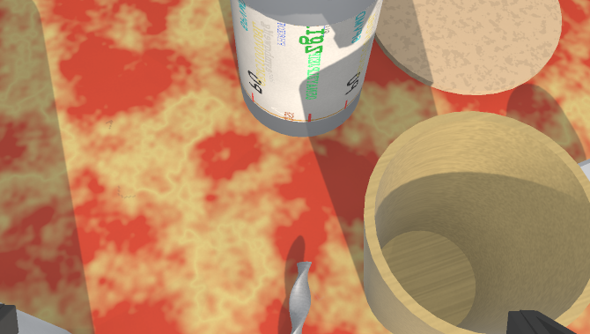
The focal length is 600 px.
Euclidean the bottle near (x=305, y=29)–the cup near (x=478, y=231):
10.3 cm.
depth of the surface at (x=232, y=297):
24.3 cm.
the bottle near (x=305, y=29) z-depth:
19.6 cm.
